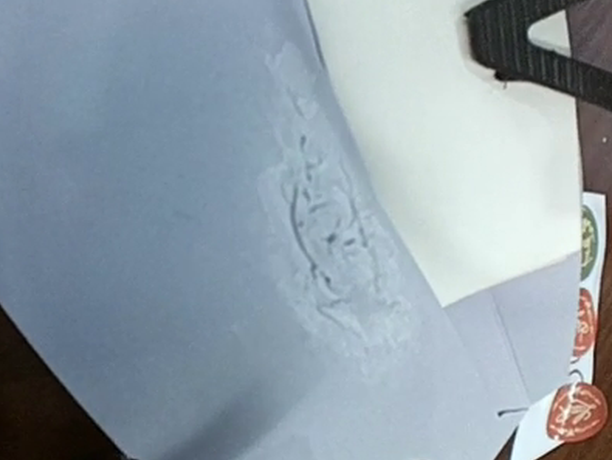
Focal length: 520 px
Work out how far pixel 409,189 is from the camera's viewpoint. 13.3 cm
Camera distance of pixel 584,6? 21.0 cm
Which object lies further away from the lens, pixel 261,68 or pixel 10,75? pixel 261,68
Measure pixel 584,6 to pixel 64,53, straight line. 23.0 cm
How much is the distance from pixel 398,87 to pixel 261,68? 3.7 cm
